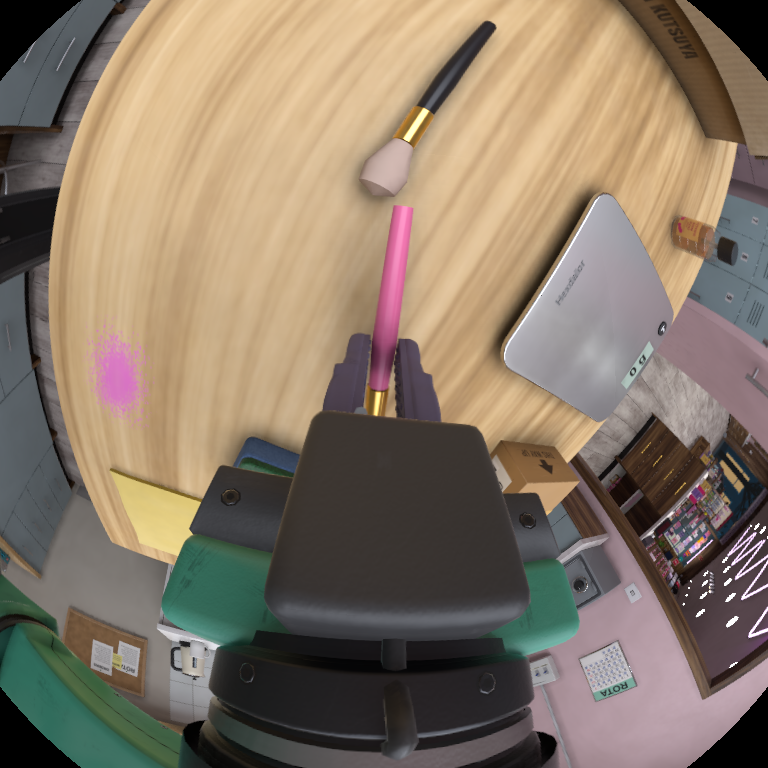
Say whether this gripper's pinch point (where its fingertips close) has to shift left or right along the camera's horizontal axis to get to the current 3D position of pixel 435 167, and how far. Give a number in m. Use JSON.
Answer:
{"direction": "right", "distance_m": 0.031}

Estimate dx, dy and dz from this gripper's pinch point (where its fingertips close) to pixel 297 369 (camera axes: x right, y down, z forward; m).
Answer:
(-0.061, 0.010, 0.035)

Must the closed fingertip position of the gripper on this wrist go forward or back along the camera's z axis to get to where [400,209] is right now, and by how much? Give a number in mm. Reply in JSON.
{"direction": "back", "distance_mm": 48}

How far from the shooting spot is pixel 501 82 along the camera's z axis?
0.107 metres

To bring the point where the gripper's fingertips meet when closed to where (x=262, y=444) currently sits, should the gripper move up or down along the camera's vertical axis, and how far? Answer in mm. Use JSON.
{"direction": "down", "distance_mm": 70}

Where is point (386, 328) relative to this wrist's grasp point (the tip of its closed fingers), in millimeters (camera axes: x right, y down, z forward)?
(2, -8, -20)

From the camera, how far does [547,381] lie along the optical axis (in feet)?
0.754

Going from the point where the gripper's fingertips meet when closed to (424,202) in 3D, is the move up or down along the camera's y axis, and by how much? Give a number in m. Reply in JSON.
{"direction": "up", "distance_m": 0.090}

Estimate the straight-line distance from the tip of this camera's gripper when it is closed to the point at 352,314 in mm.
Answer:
38

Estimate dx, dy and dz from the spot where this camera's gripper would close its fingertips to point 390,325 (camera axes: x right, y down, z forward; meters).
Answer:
(0.004, -0.010, -0.020)

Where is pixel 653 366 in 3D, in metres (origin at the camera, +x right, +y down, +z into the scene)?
(2.175, -0.141, 1.674)

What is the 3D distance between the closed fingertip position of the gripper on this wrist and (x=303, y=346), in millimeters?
60

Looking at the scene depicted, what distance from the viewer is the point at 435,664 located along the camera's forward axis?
0.026m

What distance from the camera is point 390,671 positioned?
0.023m

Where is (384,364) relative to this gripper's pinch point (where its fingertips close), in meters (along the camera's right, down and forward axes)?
(0.001, 0.009, -0.009)

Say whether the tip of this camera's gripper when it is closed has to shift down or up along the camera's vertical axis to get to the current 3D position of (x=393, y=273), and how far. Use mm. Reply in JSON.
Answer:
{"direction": "up", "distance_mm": 33}

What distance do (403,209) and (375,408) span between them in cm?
11.0

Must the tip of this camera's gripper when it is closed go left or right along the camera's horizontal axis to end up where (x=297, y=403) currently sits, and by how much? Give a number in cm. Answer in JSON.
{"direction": "left", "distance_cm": 6.6}
